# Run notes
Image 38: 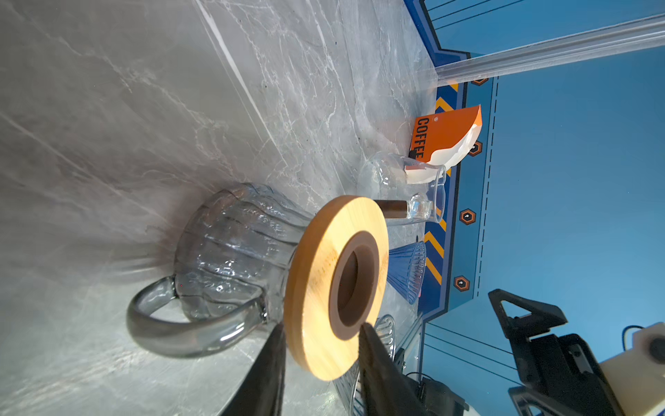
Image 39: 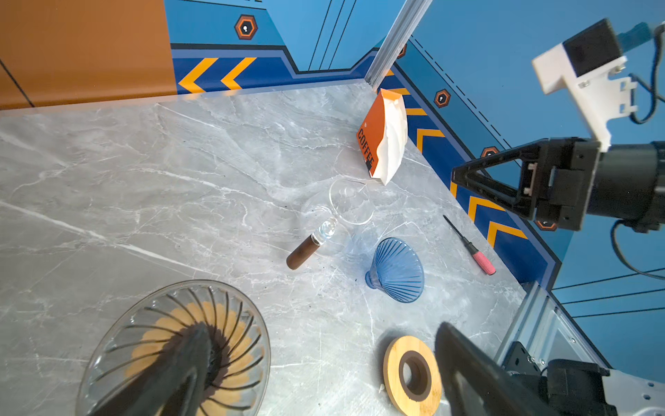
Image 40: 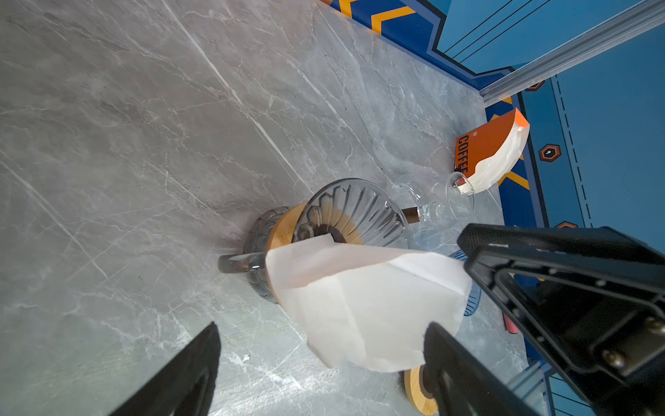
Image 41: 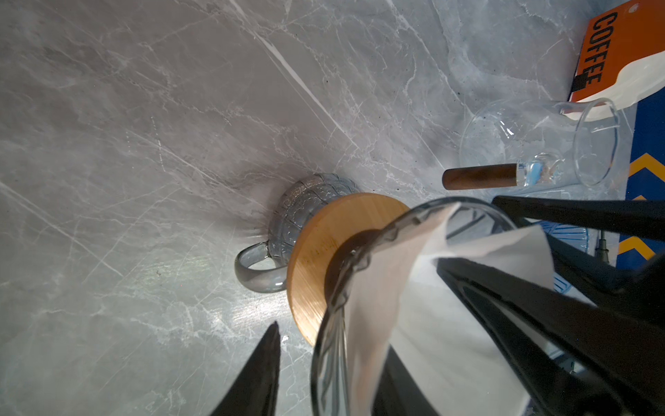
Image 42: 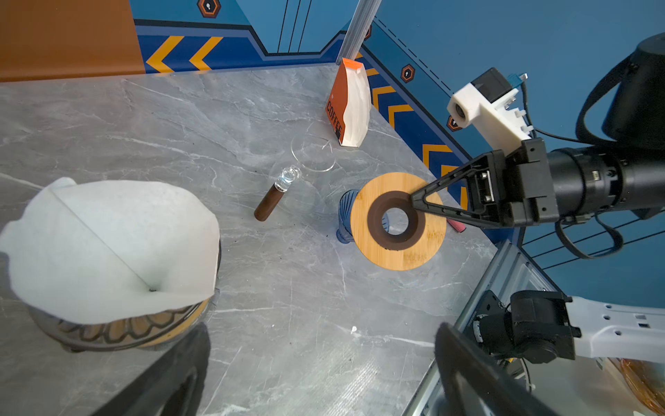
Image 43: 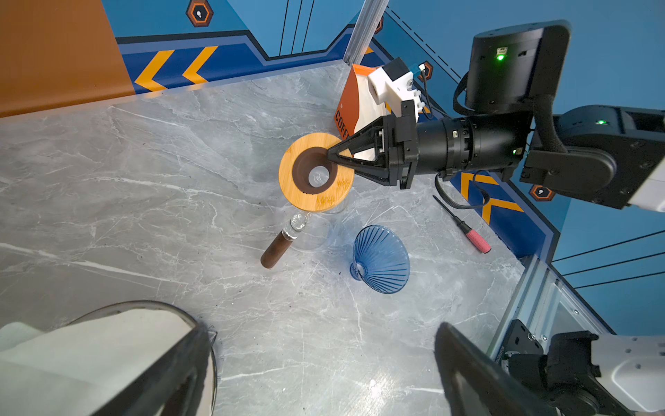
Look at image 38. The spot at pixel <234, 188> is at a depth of 0.184 m.
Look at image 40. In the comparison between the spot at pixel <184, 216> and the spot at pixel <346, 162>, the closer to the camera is the spot at pixel <184, 216>.
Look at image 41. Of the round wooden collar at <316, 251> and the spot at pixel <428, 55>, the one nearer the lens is the round wooden collar at <316, 251>.
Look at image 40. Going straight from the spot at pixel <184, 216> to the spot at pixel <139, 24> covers 0.208 m.
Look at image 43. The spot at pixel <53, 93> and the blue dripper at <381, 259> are 0.576 m apart.
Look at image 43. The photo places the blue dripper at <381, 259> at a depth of 0.370 m.
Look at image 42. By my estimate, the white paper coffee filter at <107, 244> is 0.180 m from the camera.
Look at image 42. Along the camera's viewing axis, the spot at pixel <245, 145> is 0.468 m out.
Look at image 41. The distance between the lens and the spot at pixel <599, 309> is 0.075 m.
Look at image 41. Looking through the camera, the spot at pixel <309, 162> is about 0.234 m away.
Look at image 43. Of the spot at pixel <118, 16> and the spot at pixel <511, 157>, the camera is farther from the spot at pixel <118, 16>.
